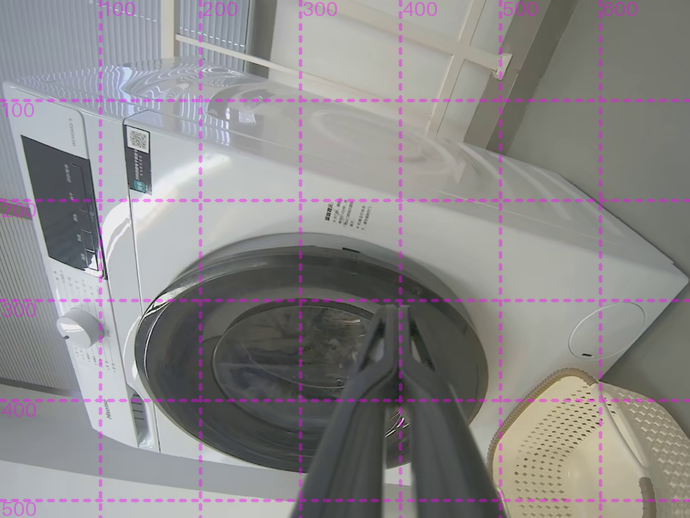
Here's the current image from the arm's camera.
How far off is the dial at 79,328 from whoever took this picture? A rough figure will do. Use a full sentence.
Relative to the camera, the dial at 79,328 sits at a depth of 434 millimetres.
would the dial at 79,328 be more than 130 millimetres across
no
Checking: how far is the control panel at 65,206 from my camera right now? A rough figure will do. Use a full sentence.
The camera is separated from the control panel at 65,206 by 354 millimetres.
